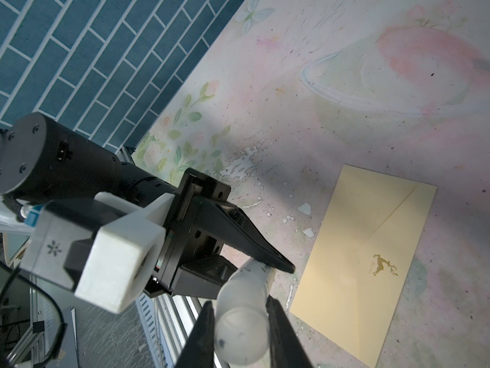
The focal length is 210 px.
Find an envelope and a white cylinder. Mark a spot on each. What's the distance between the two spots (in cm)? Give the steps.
Envelope: at (353, 279), depth ~ 27.7 cm
White cylinder: at (241, 338), depth ~ 8.3 cm
Gap across the image ~ 16.1 cm
Depth gap = 27.7 - 8.3 = 19.4 cm
Total distance = sqrt(gap across the image**2 + depth gap**2) = sqrt(16.1**2 + 19.4**2) = 25.2 cm
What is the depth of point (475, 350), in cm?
21.1
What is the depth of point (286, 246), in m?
0.33
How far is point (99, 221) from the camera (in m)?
0.09
